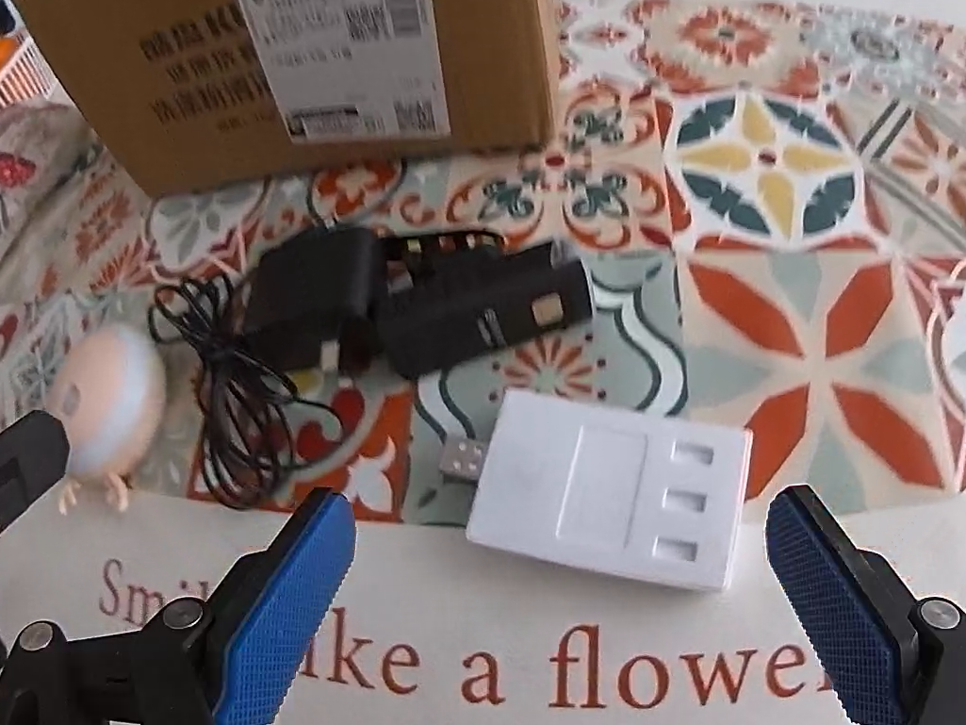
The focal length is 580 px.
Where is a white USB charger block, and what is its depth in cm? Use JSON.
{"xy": [615, 504], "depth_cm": 15.7}
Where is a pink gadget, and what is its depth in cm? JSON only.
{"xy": [114, 399], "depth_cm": 17.7}
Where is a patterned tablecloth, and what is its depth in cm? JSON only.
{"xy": [835, 271], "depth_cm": 20.4}
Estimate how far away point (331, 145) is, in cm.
23.7
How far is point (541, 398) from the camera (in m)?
0.17
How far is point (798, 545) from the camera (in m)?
0.10
